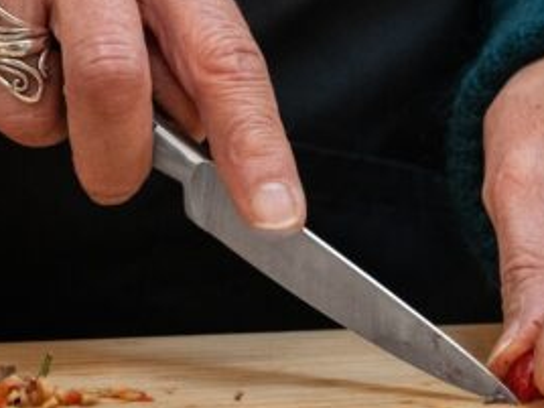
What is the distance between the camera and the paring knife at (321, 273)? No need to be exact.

59 centimeters

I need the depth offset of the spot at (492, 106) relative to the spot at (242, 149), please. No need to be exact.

9 centimeters

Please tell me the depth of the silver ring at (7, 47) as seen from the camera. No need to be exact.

56 centimeters

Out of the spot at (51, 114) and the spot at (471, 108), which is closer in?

the spot at (51, 114)

